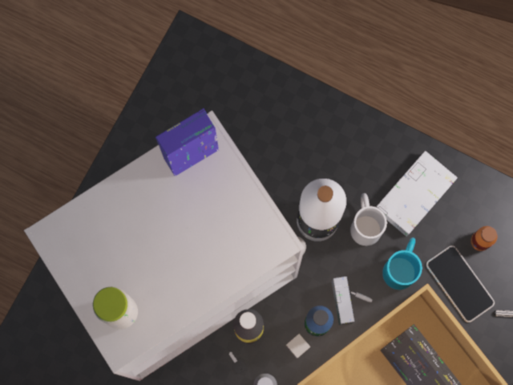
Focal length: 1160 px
In terms of distance from the camera, does the point at <318, 44> exceed the bottle near <318, 321>? (yes/no) Answer: Yes.
Between the box near <188, 142> and the bottle near <318, 321>, how far is it, in meters? No need to be exact. Answer: roughly 0.6 metres
Distance between the point at <419, 126> and the cube near <297, 346> please
(Unit: meters) No need to be exact. Answer: About 1.2 metres.
